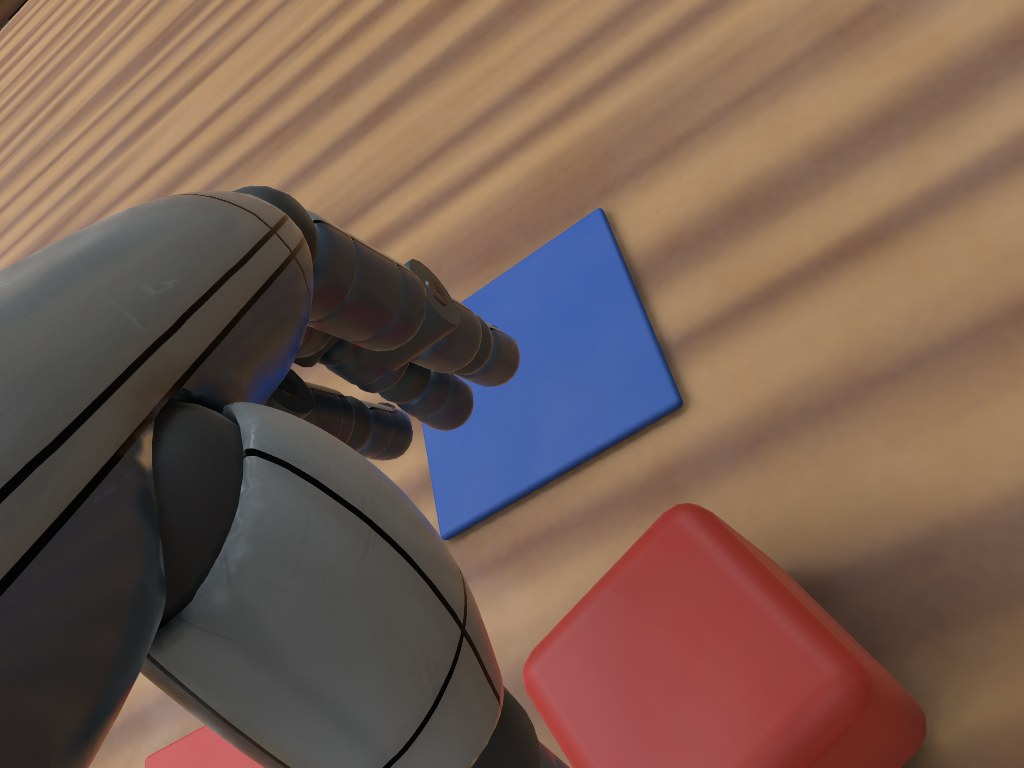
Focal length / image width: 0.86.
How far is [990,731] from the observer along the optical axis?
0.642ft

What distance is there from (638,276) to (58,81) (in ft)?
2.807

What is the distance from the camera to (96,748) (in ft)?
0.222

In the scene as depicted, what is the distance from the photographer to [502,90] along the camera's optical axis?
1.394ft

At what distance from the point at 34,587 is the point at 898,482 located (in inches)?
8.55

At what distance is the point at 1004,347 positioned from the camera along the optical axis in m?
0.231

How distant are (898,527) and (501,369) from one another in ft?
0.369

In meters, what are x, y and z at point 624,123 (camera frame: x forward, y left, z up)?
(0.361, -0.046, 0.106)

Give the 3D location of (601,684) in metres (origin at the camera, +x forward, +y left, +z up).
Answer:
(0.194, -0.020, -0.066)

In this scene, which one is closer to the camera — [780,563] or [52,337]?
[52,337]

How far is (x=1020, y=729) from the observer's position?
0.193 m

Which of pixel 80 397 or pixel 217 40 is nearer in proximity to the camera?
pixel 80 397

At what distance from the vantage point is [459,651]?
92 mm

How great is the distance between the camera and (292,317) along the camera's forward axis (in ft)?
0.358

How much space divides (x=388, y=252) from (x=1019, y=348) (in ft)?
0.905

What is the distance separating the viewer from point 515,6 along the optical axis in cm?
45.2

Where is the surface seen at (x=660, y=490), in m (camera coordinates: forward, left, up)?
(0.274, -0.046, -0.033)

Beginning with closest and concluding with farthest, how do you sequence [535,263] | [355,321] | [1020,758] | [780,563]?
1. [355,321]
2. [1020,758]
3. [780,563]
4. [535,263]

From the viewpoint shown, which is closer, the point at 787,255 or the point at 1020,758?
the point at 1020,758

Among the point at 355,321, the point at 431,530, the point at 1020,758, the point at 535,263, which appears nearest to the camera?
the point at 431,530

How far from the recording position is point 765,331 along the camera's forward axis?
27.7cm

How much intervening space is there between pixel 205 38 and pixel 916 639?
0.699 metres
